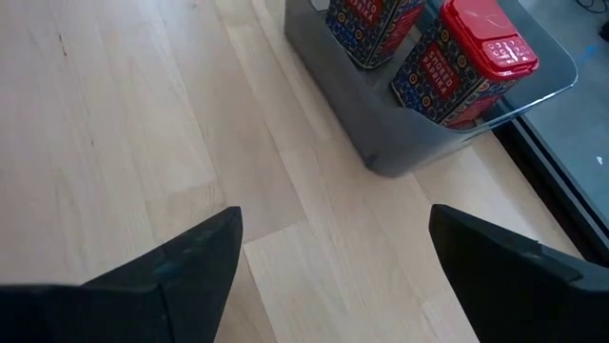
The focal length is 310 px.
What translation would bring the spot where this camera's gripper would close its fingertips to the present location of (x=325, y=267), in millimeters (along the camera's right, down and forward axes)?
(4, 43, 92)

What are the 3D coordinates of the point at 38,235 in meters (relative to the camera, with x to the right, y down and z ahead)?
(-0.153, 0.037, 0.177)

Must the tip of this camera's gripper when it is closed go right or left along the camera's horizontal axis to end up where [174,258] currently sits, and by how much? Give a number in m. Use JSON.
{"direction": "left", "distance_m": 0.039}

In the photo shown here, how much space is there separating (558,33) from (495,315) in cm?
254.8

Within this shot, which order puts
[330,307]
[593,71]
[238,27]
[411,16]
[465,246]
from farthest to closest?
[593,71], [238,27], [411,16], [330,307], [465,246]

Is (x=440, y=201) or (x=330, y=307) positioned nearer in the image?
(x=330, y=307)

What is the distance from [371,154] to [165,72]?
0.556 ft

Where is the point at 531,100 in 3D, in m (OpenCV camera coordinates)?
(0.162, -0.051, 0.218)

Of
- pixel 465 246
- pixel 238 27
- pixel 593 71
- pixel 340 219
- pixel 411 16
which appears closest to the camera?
pixel 465 246

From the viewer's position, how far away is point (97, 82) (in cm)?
22.4

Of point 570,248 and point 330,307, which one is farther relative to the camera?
point 570,248

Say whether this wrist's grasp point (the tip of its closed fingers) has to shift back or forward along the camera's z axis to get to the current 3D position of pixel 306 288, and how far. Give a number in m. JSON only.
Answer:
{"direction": "forward", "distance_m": 0.084}

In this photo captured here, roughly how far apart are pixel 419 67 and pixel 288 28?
0.374 ft

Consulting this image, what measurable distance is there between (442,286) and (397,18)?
0.20m

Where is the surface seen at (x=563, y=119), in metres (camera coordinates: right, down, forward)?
(1.356, -0.274, 1.596)

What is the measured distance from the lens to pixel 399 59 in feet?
0.94

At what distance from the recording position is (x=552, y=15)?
197.9 centimetres

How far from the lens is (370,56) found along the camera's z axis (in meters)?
0.26

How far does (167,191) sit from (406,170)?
0.542 ft

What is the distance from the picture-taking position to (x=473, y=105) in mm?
213

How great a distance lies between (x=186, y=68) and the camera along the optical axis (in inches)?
9.60

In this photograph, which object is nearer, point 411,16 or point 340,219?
point 340,219

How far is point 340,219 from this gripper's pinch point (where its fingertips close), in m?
0.11

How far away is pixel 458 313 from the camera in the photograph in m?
0.20

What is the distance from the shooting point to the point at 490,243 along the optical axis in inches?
2.99

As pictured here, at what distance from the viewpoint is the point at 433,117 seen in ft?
0.78

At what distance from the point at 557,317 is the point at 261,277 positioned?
0.16 meters
